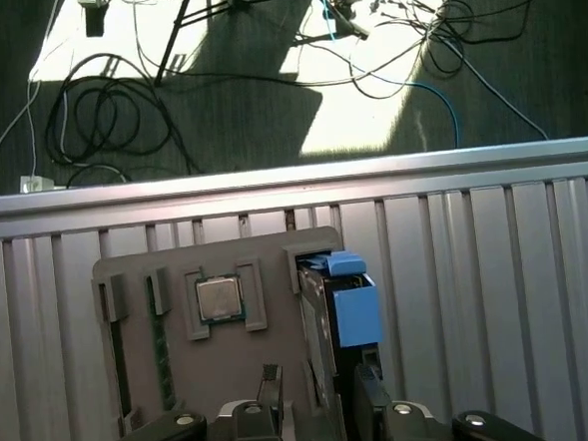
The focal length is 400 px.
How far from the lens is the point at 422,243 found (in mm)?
350

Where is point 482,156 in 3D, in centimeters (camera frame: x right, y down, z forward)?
(17.1, -5.8, 35.6)

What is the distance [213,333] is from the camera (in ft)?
1.07

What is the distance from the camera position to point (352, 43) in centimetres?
121.8

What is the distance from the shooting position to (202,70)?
1.19 metres

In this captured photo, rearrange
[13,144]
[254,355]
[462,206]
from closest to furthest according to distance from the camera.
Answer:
[254,355], [462,206], [13,144]

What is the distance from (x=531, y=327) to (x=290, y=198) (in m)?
0.25

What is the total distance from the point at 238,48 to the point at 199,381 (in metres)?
1.10

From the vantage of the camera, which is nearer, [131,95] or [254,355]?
[254,355]

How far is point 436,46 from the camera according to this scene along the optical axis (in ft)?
4.03

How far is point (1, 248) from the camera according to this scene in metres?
0.33

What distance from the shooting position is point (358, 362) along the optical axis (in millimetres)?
185

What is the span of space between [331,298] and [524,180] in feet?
0.88

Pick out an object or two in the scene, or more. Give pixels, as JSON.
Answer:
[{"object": "disk", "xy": [317, 312]}]

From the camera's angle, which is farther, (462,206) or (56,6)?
(56,6)

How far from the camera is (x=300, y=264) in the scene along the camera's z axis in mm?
294

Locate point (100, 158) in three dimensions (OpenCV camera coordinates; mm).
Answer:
(-573, -185, 1166)

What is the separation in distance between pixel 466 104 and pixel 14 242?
124.2 centimetres
